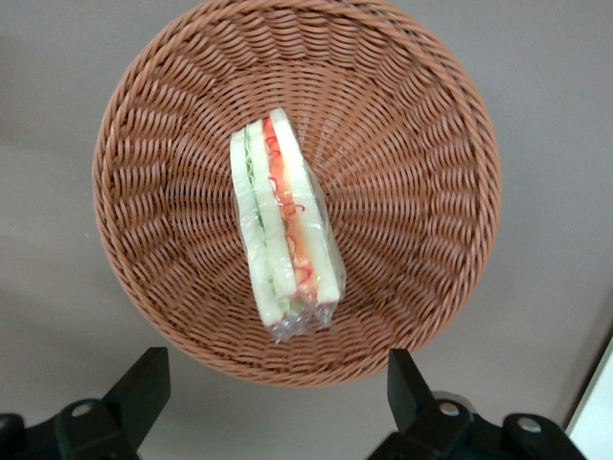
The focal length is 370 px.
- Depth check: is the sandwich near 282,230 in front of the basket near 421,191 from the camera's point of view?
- yes
